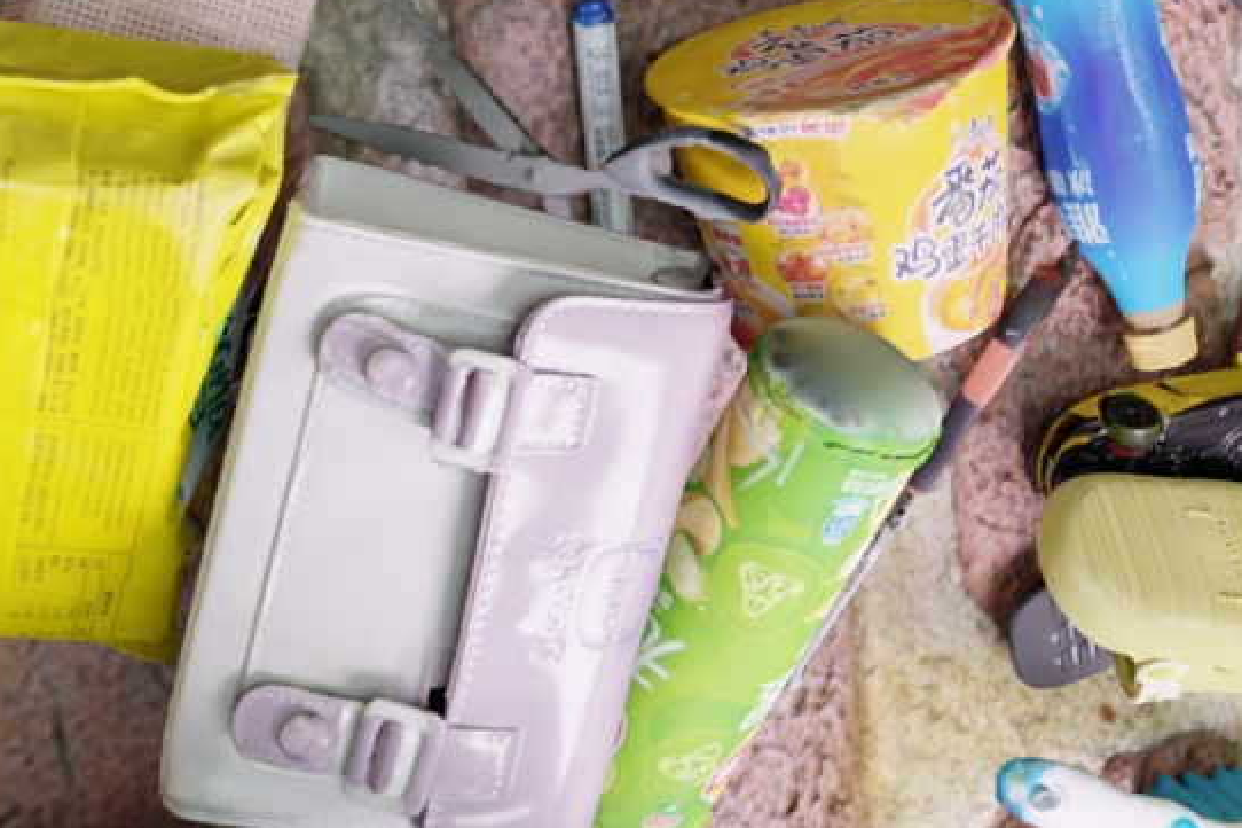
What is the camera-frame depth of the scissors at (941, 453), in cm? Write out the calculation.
Edge pixels: (1071, 244), (785, 684)
Real span across the line of sight ≈ 21.0 cm
Span in pixels = √((1071 − 785)² + (684 − 244)²) = 525 px
Focal length ≈ 2100 px
Depth = focal length × real span ÷ span in pixels = 2100 × 21.0 ÷ 525 = 84.0 cm
